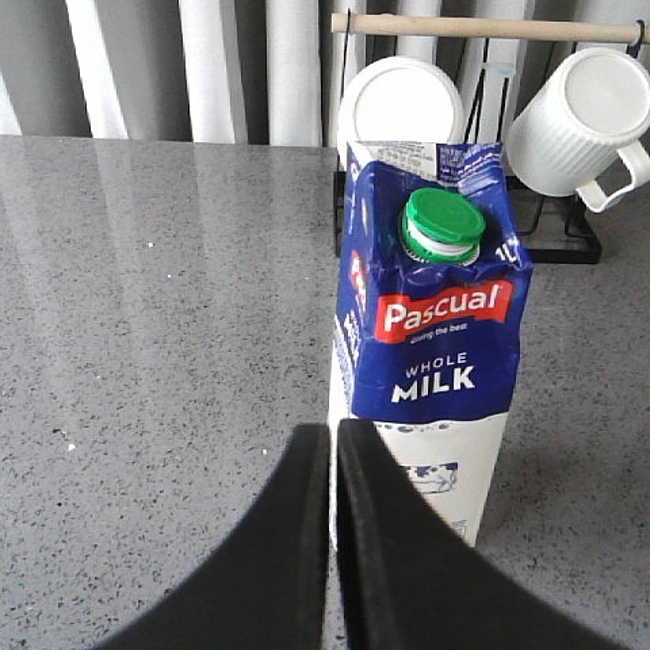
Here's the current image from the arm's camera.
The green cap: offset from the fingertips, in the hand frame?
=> Right: 3.7 cm / up: 1.3 cm / forward: 13.5 cm
